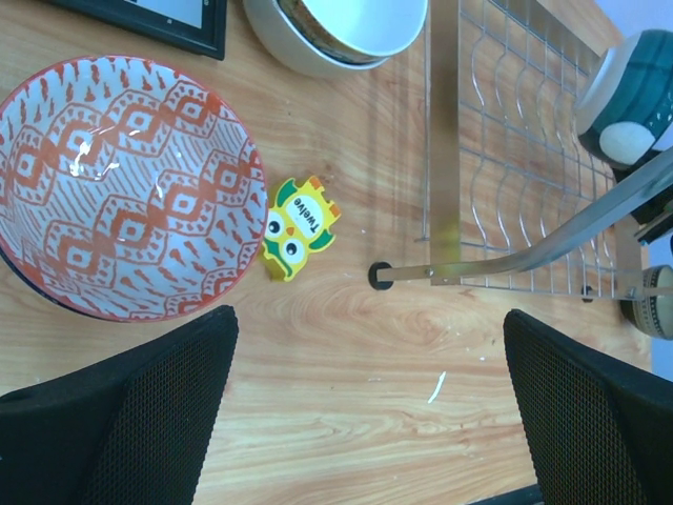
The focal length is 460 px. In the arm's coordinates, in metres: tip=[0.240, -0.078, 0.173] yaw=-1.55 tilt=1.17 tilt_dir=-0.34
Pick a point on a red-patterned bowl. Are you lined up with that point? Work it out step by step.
Red-patterned bowl: at (121, 181)
Spot straight below the gripper: (192, 317)
Offset right in the picture ≈ -0.052 m
Offset up in the picture ≈ 0.068 m
Picture right, in the arm's axes = (cos(yaw), sin(yaw)) = (cos(-1.55), sin(-1.55)) = (0.021, -1.000)
Picture up, in the arm's axes = (-sin(yaw), cos(yaw)) = (1.000, 0.021)
Move = offset right * picture right + offset up * picture up = -0.052 * (0.021, -1.000) + 0.068 * (1.000, 0.021) = (0.067, 0.053) m
New position = tip + move = (0.240, -0.078) + (0.067, 0.053) = (0.307, -0.025) m
Distance to move = sqrt(0.067^2 + 0.053^2) = 0.085 m
Lined up (within 0.02 m)? 0.085 >= 0.02, so no
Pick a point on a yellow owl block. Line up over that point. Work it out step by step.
Yellow owl block: at (304, 215)
Spot straight below the gripper: (192, 317)
Offset right in the picture ≈ 0.065 m
Offset up in the picture ≈ 0.073 m
Picture right, in the arm's axes = (cos(yaw), sin(yaw)) = (cos(-1.55), sin(-1.55)) = (0.021, -1.000)
Picture up, in the arm's axes = (-sin(yaw), cos(yaw)) = (1.000, 0.021)
Move = offset right * picture right + offset up * picture up = 0.065 * (0.021, -1.000) + 0.073 * (1.000, 0.021) = (0.074, -0.063) m
New position = tip + move = (0.240, -0.078) + (0.074, -0.063) = (0.314, -0.141) m
Distance to move = sqrt(0.074^2 + (-0.063)^2) = 0.097 m
Lined up to begin with (within 0.02 m)? 0.097 >= 0.02, so no
